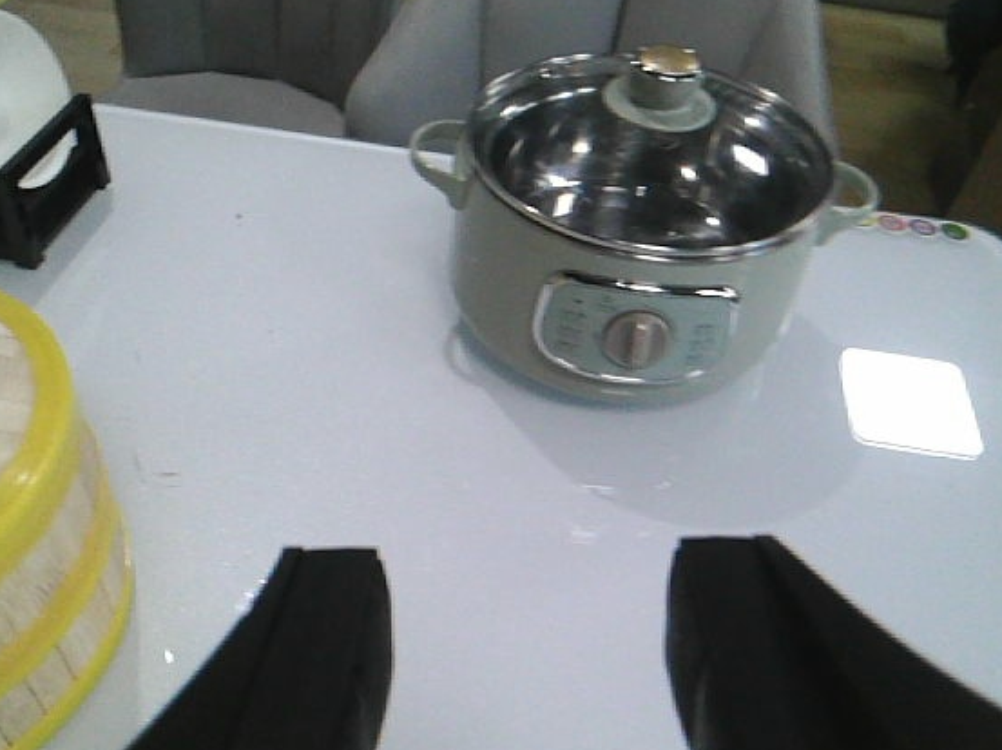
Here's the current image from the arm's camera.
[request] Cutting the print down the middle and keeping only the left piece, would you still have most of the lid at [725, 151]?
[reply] no
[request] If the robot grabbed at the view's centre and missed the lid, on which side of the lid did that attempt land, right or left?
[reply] left
